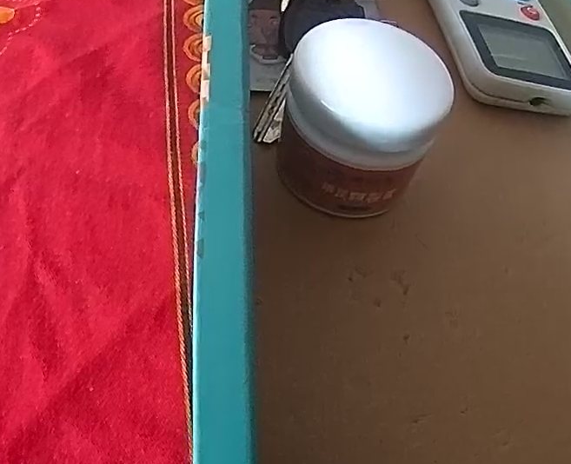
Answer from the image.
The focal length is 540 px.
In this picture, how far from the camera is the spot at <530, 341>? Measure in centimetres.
14.7 cm

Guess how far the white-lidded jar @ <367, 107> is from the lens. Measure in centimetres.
12.1 cm

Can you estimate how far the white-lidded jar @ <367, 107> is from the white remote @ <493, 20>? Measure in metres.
0.112 m

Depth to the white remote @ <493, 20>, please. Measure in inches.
7.6 in

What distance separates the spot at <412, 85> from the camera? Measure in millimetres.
126 mm

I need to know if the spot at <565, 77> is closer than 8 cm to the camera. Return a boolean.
false

